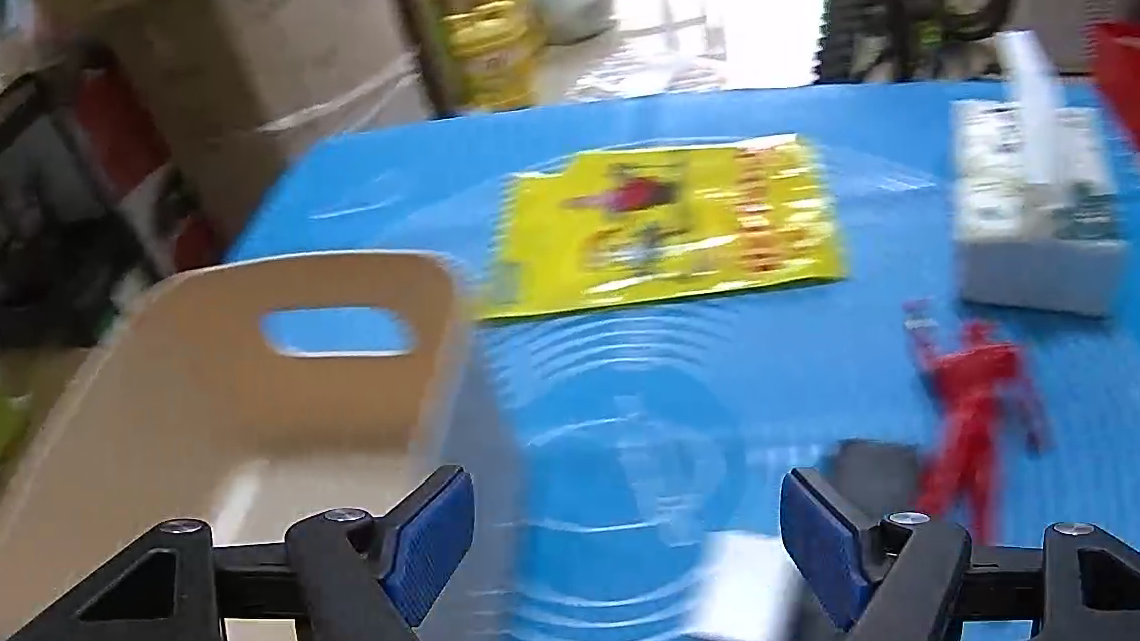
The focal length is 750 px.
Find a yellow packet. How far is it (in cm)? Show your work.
Pixel: (672, 230)
Edges: (496, 243), (832, 201)
Apparent size = √((832 - 496)² + (243 - 201)²) = 339 px
Actual size ≈ 21.0 cm
Depth = focal length · actual size / apparent size = 750 · 21.0 / 339 = 46.5 cm
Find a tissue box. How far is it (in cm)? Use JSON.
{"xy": [1039, 233], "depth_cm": 33.0}
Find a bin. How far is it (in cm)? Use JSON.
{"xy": [322, 390], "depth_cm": 35.8}
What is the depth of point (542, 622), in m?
0.296
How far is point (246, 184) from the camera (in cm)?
101.6
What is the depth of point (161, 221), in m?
1.033
